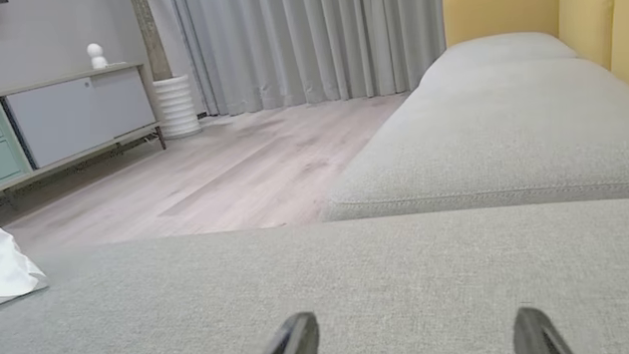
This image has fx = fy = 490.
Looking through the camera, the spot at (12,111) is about 2.39 metres away.
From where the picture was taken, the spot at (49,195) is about 2.67 metres away.
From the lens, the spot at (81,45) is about 3.30 metres away.
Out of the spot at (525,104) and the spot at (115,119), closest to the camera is the spot at (525,104).
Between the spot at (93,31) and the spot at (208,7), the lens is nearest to the spot at (93,31).
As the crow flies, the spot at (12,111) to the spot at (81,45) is 1.03 metres.
